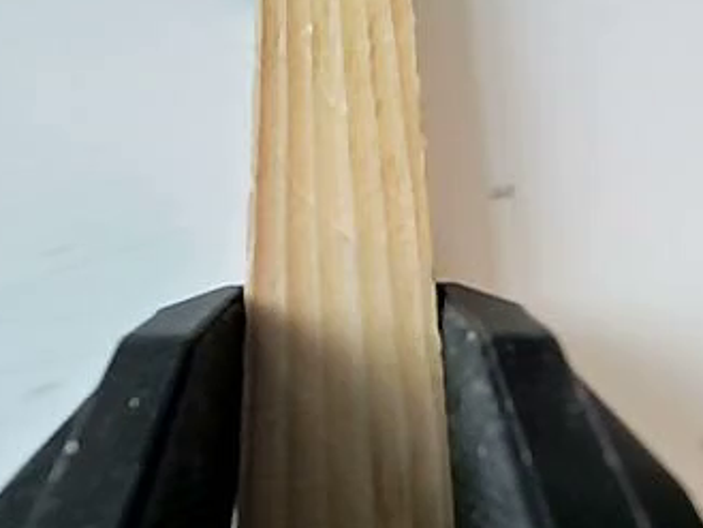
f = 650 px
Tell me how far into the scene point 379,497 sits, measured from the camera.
82 millimetres
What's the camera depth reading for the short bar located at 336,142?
101 millimetres
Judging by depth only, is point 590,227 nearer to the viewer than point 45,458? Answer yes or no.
no
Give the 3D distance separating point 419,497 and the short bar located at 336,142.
53 millimetres
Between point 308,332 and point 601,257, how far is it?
56 millimetres
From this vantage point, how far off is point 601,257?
114 millimetres
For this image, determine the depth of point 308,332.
90 millimetres
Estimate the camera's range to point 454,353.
82 millimetres
